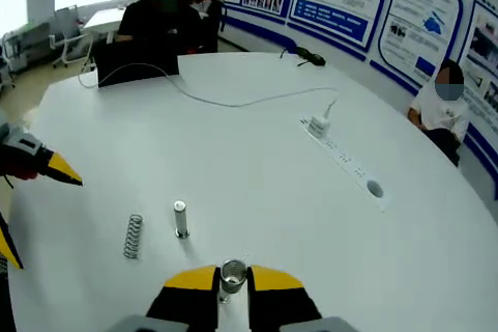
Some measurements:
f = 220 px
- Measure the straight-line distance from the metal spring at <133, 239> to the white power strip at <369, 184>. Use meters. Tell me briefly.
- approx 0.39m
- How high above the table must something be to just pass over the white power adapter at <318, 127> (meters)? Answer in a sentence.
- It reaches 0.04m.
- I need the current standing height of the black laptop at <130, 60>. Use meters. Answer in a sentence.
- I'd say 0.10m.
